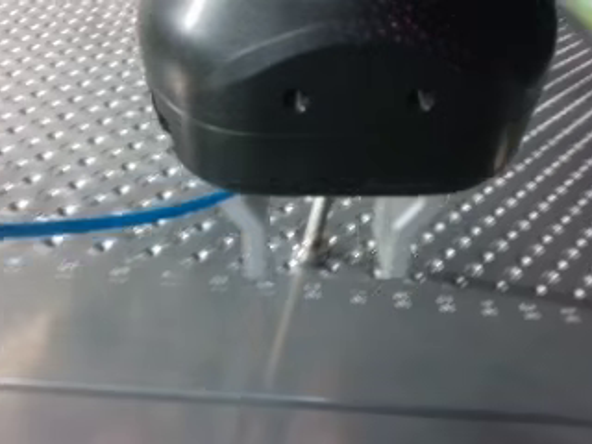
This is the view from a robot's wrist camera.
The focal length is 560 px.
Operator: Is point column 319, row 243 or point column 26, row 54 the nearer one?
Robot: Point column 319, row 243
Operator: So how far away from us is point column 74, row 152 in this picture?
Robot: ~0.284 metres
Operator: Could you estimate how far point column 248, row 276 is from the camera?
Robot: ~0.237 metres
